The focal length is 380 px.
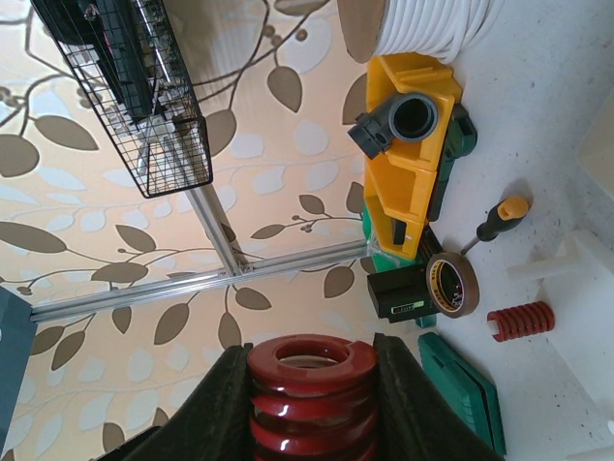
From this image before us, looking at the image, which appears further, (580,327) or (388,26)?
(388,26)

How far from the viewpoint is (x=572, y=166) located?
1.018 feet

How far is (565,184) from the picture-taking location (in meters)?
0.323

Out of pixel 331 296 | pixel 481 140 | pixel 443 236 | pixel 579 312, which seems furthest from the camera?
pixel 331 296

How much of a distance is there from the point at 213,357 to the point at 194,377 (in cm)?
5.6

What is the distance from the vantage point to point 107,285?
2.958 feet

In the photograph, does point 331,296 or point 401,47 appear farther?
point 331,296

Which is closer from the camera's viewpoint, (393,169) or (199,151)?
(199,151)

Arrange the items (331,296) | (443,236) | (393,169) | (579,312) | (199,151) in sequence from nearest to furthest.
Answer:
(579,312) < (199,151) < (443,236) < (393,169) < (331,296)

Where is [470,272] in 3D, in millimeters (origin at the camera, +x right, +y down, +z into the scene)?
(230, 59, 529)

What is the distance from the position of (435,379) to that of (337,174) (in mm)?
417

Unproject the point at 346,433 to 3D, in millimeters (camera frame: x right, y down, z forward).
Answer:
(8, 42, 77)

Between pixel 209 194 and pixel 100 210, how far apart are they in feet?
0.686

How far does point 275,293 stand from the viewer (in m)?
0.916

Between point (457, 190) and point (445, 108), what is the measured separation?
0.130 m

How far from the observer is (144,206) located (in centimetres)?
72.5

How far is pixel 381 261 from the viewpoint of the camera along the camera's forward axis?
0.848 m

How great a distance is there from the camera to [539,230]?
1.211ft

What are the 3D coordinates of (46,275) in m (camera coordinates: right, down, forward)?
(-0.584, 0.101, 0.832)

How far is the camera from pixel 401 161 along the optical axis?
54.2cm

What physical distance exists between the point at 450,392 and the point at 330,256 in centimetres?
43.3

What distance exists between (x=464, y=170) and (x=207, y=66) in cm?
38.7

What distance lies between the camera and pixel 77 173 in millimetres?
634
